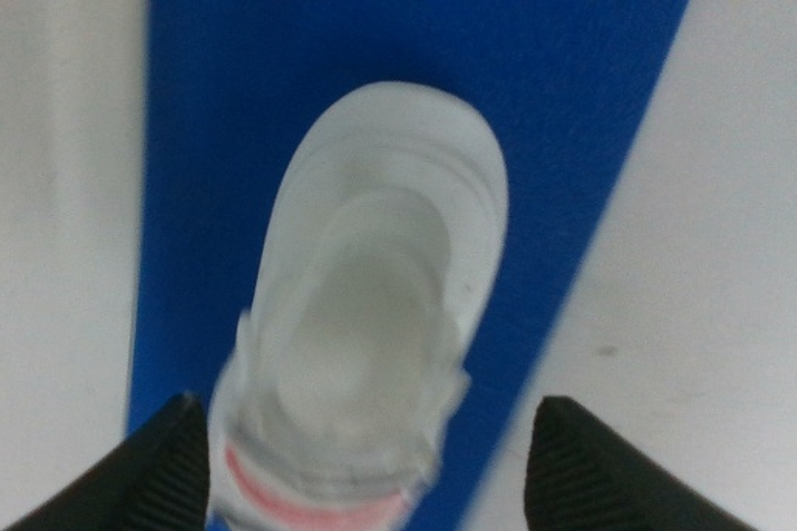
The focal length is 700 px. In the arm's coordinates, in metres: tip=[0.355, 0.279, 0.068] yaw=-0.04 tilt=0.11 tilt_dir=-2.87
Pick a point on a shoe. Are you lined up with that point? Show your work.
Shoe: at (360, 371)
Going straight down, the gripper lands at: (369, 337)
Error right in the image: about -0.003 m
Error up in the image: about -0.009 m
Image right, in the arm's axes = (cos(yaw), sin(yaw)) = (cos(-0.04), sin(-0.04)) = (0.999, -0.040)
Image up, in the arm's axes = (-sin(yaw), cos(yaw)) = (0.040, 0.999)
Move = error right * image right + error up * image up = -0.003 * (0.999, -0.040) + (-0.009) * (0.040, 0.999) = (-0.003, -0.009) m
Target = tip + move = (0.355, 0.279) + (-0.003, -0.009) = (0.352, 0.270) m
Distance to move = sqrt((-0.003)^2 + (-0.009)^2) = 0.009 m
Lined up (within 0.02 m)? 0.009 < 0.02, so yes
